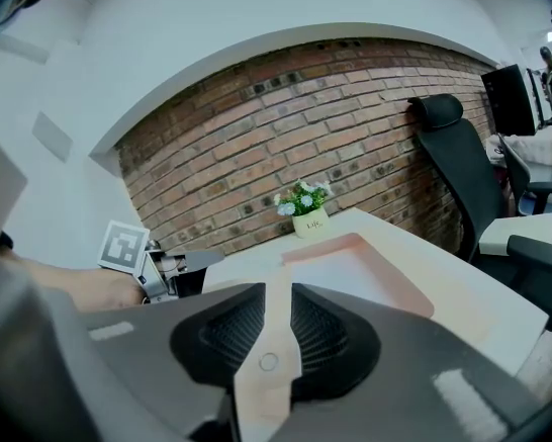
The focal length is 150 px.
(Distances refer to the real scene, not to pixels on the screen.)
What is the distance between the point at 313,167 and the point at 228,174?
317mm

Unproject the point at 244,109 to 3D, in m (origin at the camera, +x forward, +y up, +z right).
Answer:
(0.471, 0.405, -0.118)

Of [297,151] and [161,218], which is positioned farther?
[161,218]

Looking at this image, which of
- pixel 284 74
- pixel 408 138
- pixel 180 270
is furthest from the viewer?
pixel 408 138

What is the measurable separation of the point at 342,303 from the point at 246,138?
0.567 m

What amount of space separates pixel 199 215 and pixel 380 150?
0.783 m

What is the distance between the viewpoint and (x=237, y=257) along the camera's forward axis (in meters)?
0.580

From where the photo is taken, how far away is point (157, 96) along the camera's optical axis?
35.6 centimetres

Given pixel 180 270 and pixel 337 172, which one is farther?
pixel 337 172

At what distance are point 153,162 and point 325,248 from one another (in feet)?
2.384

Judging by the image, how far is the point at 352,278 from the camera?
0.865 ft

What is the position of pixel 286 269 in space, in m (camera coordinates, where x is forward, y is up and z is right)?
(0.387, -0.126, 0.027)

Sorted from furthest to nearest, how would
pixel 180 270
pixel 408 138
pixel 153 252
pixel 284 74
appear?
1. pixel 408 138
2. pixel 284 74
3. pixel 180 270
4. pixel 153 252

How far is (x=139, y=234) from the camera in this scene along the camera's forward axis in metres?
0.165

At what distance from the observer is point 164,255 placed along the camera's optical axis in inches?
7.50

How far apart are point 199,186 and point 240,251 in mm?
306

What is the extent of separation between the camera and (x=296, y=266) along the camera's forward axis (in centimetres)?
37.8

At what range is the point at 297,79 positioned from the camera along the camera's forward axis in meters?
0.435

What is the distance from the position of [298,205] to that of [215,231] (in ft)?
1.167

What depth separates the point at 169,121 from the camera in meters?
0.471

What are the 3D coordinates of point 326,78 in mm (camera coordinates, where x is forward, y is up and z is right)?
(431, 545, 194)

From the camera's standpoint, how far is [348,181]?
21.45 inches

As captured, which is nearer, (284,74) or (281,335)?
(281,335)
